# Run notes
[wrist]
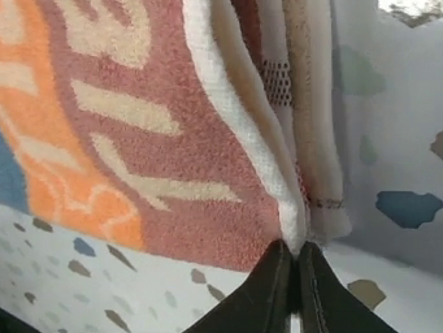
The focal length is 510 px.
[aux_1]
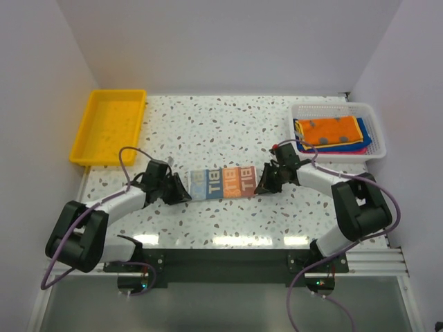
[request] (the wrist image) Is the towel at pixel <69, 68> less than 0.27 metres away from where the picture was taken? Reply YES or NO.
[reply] YES.
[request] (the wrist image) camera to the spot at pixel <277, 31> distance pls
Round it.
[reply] About 0.11 metres.
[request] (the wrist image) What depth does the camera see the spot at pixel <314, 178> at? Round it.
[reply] About 0.13 metres.
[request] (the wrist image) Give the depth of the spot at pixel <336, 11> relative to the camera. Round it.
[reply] About 0.11 metres.
